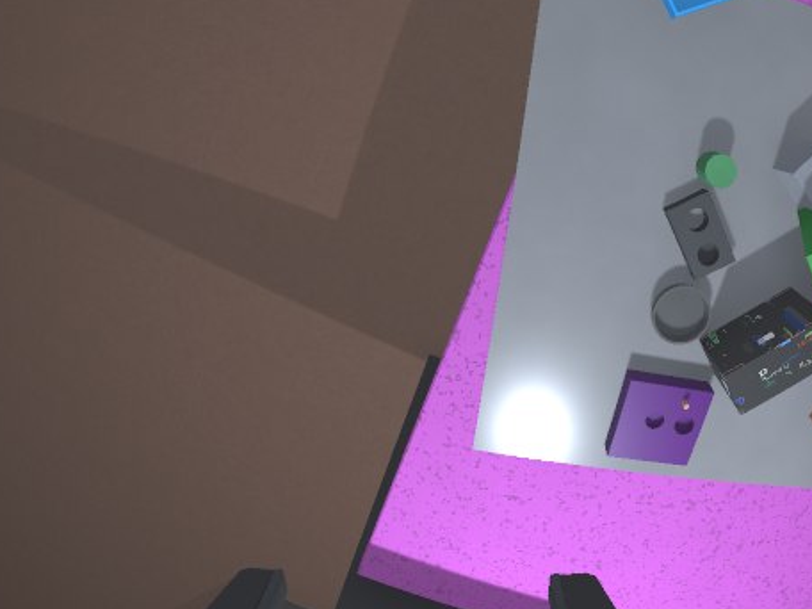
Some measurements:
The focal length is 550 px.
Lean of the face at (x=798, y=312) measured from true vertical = 0 deg
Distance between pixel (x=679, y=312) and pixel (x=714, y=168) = 12 cm
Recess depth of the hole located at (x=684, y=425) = 1 cm
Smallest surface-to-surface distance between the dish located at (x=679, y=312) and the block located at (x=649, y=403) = 4 cm
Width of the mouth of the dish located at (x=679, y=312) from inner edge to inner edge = 5 cm
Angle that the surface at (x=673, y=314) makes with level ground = 0 deg
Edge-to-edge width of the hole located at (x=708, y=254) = 2 cm
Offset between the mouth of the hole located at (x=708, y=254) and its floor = 1 cm
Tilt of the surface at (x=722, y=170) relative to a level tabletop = 0 deg
